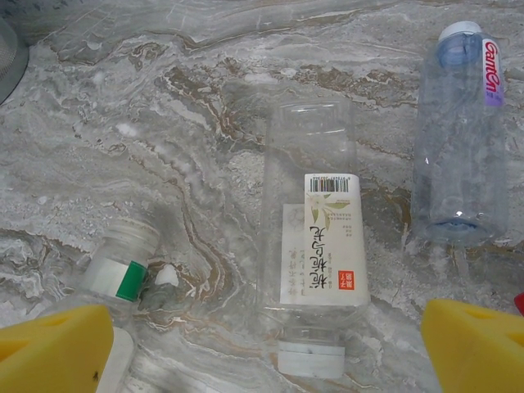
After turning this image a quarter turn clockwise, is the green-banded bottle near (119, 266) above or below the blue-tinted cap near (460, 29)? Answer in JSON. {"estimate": "above"}
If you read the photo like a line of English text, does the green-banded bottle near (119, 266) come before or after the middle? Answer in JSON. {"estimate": "before"}
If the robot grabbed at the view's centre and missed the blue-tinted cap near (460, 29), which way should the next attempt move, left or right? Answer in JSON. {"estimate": "right"}
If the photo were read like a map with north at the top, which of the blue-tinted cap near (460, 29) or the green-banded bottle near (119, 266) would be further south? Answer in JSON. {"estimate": "the green-banded bottle"}
